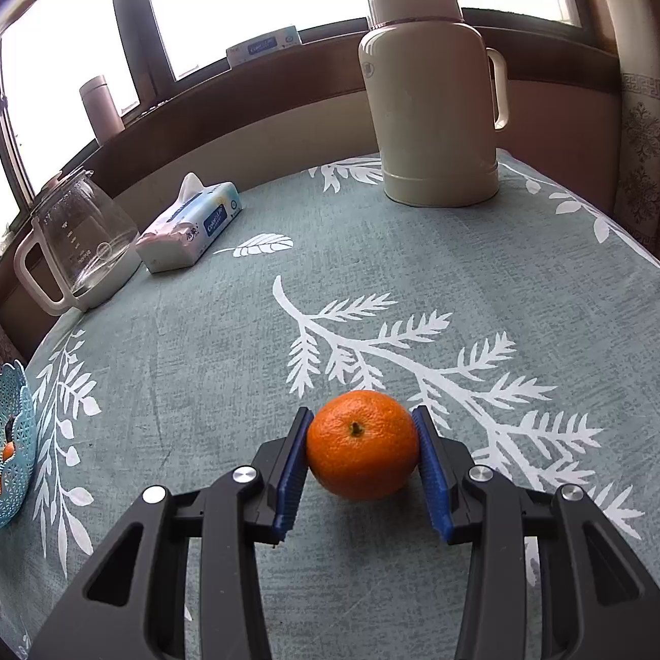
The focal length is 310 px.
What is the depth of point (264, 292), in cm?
22.3
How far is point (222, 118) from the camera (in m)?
0.399
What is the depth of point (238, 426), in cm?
15.2
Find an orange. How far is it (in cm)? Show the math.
Location: (361, 438)
Edge pixels: (306, 445), (418, 445)
Span in pixels = 418 - 306 = 112 px
Physical span ≈ 3.6 cm
Distance from the camera = focal length × physical span / span in pixels = 310 × 3.6 / 112 = 10.0 cm
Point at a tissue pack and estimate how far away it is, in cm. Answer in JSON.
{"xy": [189, 225], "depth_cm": 28.9}
